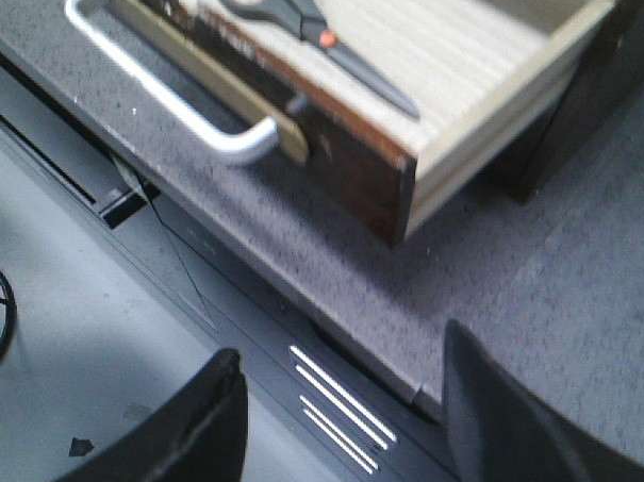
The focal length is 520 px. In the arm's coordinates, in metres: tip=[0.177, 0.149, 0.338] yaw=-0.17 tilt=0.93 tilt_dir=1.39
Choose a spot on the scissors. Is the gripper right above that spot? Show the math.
Scissors: at (296, 15)
Where the gripper would land: below the picture
Offset right in the picture ≈ -0.026 m
Offset up in the picture ≈ 0.260 m
Picture right, in the arm's axes = (cos(yaw), sin(yaw)) = (cos(-0.17), sin(-0.17)) = (0.986, -0.169)
Picture up, in the arm's axes = (-sin(yaw), cos(yaw)) = (0.169, 0.986)
Move = offset right × picture right + offset up × picture up = -0.026 × (0.986, -0.169) + 0.260 × (0.169, 0.986) = (0.018, 0.261) m
Goal = tip + move = (0.177, 0.149) + (0.018, 0.261) = (0.195, 0.410) m
Length of the move = √(0.018² + 0.261²) = 0.262 m
Lined up (within 0.02 m)? 0.262 ≥ 0.02, so no
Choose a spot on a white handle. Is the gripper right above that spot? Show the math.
White handle: at (242, 148)
Where the gripper would land: below the picture
Offset right in the picture ≈ -0.048 m
Offset up in the picture ≈ 0.139 m
Picture right, in the arm's axes = (cos(yaw), sin(yaw)) = (cos(-0.17), sin(-0.17)) = (0.986, -0.169)
Picture up, in the arm's axes = (-sin(yaw), cos(yaw)) = (0.169, 0.986)
Move = offset right × picture right + offset up × picture up = -0.048 × (0.986, -0.169) + 0.139 × (0.169, 0.986) = (-0.024, 0.145) m
Goal = tip + move = (0.177, 0.149) + (-0.024, 0.145) = (0.153, 0.294) m
Length of the move = √((-0.024)² + 0.145²) = 0.147 m
Lined up (within 0.02 m)? 0.147 ≥ 0.02, so no
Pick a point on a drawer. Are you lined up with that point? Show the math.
Drawer: at (483, 63)
Where the gripper would land: below the picture
Offset right in the picture ≈ 0.087 m
Offset up in the picture ≈ 0.225 m
Picture right, in the arm's axes = (cos(yaw), sin(yaw)) = (cos(-0.17), sin(-0.17)) = (0.986, -0.169)
Picture up, in the arm's axes = (-sin(yaw), cos(yaw)) = (0.169, 0.986)
Move = offset right × picture right + offset up × picture up = 0.087 × (0.986, -0.169) + 0.225 × (0.169, 0.986) = (0.124, 0.207) m
Goal = tip + move = (0.177, 0.149) + (0.124, 0.207) = (0.301, 0.356) m
Length of the move = √(0.124² + 0.207²) = 0.241 m
Lined up (within 0.02 m)? 0.241 ≥ 0.02, so no
